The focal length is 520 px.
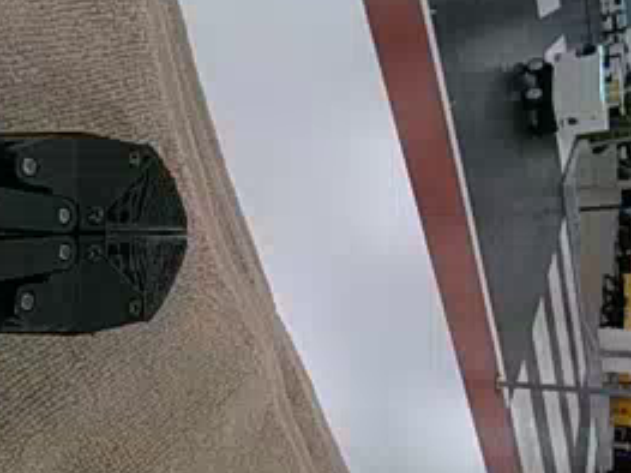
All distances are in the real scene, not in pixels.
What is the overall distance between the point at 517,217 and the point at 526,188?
481mm

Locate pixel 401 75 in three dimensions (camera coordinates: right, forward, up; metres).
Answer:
(0.416, 2.452, 0.769)

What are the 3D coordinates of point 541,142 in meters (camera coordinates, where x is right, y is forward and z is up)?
(2.316, 5.137, 0.962)

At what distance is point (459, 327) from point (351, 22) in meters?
2.75

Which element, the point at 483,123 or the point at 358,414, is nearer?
the point at 358,414

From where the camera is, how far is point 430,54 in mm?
2798

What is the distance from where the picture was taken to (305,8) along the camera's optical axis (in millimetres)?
340

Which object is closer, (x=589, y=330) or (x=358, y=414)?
(x=358, y=414)

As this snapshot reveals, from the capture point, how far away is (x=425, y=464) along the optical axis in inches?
17.55

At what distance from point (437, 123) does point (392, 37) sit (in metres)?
0.61

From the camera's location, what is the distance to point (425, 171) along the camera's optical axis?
262.3 centimetres

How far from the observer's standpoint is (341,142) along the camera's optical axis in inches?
14.42

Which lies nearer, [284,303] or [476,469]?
[284,303]

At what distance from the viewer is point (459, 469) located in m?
0.51

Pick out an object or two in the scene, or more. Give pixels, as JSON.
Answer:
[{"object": "towel", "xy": [92, 426]}]

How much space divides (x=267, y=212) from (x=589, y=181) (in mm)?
8266

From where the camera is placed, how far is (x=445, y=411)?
0.49 m

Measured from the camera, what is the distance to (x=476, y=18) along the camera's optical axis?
3.55 metres
